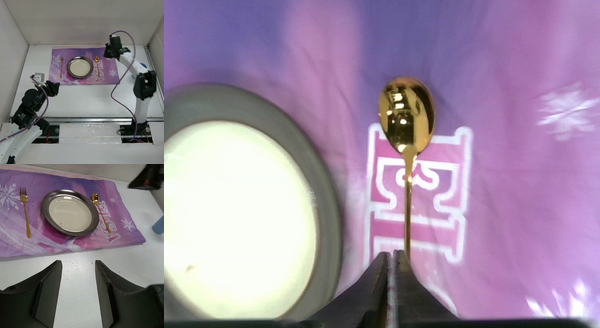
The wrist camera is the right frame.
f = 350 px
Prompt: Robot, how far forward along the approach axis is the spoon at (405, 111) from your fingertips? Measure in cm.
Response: roughly 14.0 centimetres

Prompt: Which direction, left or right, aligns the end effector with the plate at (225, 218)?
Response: left

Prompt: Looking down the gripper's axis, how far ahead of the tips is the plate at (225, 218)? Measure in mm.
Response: roughly 116 millimetres

